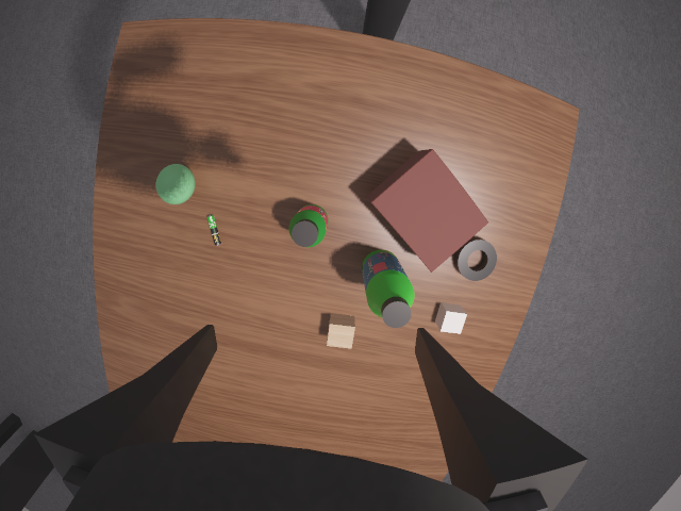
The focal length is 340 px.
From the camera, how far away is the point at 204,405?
0.564 meters

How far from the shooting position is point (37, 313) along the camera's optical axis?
4.250ft

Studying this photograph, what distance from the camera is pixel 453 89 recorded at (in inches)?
16.42

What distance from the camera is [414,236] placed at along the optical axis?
39.8 centimetres

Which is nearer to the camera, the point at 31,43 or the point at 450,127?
the point at 450,127

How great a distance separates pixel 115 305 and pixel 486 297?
2.077 ft

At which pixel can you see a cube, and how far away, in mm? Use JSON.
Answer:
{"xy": [341, 330], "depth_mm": 475}

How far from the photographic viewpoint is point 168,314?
513 mm

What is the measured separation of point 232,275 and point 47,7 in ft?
5.863

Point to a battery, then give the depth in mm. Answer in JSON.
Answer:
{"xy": [214, 230], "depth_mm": 464}

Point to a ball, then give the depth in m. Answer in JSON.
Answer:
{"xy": [176, 184], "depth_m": 0.403}

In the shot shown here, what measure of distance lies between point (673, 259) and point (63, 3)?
10.793 ft

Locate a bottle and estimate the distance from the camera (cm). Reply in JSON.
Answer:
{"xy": [309, 226], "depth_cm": 37.8}

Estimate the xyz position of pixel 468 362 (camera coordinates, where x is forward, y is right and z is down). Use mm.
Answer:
(532, 219, 183)

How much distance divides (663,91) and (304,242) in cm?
186.7

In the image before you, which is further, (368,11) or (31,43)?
(31,43)

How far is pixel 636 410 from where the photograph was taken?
146.8 cm

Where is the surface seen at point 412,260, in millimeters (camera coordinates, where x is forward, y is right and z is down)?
(484, 104, 7)

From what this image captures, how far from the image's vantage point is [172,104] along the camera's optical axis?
42.3 centimetres

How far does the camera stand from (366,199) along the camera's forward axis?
0.461 meters

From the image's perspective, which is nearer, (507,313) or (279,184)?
(279,184)

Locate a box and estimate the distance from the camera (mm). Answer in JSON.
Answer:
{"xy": [428, 208], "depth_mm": 388}
